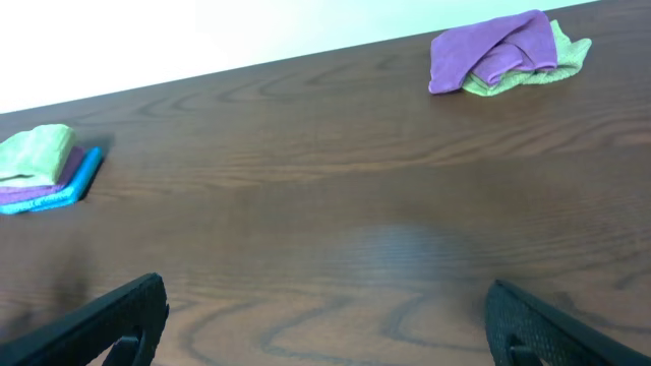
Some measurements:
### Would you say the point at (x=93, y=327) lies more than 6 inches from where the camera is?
no

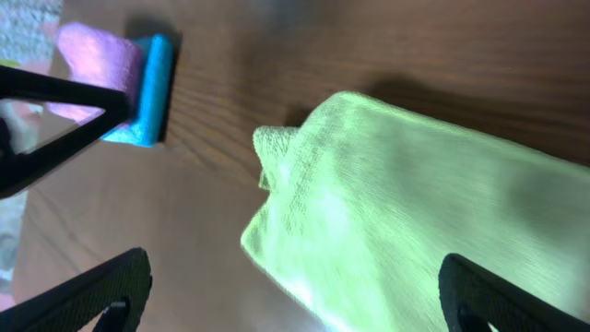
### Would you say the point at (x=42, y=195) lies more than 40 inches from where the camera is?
no

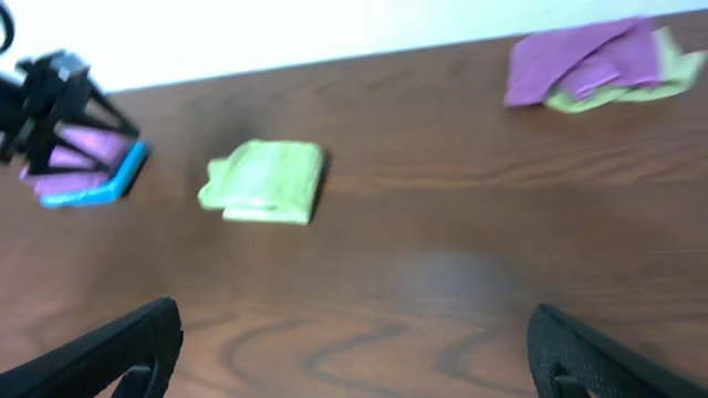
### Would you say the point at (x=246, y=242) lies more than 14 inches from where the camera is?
yes

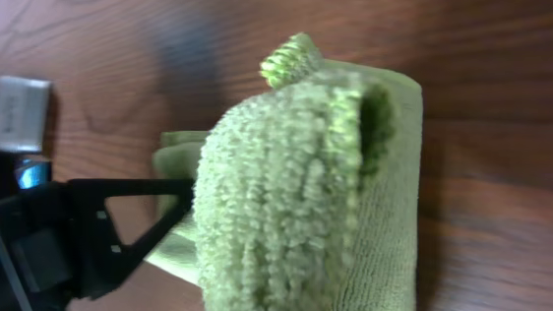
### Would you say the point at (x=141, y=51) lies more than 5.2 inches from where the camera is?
yes

